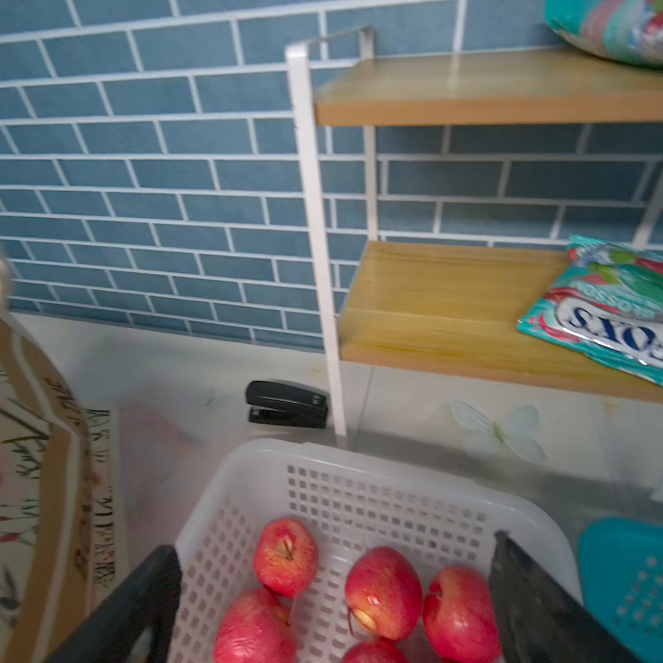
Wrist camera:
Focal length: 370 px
In the photo, does the white basket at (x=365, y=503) appear to the left of the hand?
No
Moving forward 10in along where it's aimed, does the hand stay short of the white basket?
No
